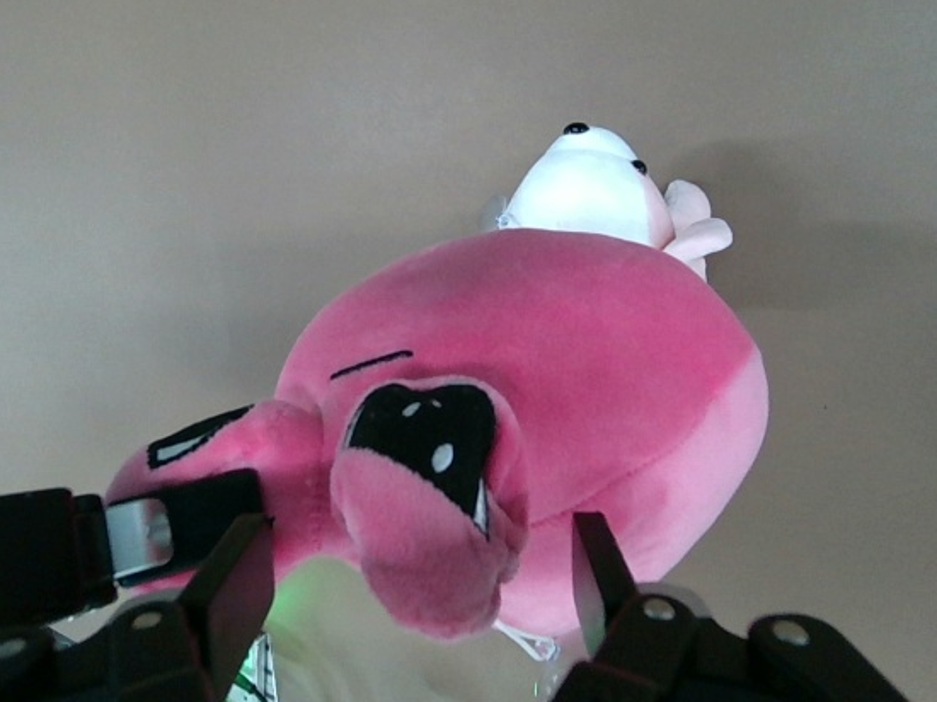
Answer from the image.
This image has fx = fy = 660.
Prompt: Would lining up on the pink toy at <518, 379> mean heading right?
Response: yep

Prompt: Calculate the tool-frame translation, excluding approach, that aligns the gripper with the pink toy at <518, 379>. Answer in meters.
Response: 0.025 m to the right; 0.037 m up

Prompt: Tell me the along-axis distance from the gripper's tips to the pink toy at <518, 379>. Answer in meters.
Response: 0.013 m

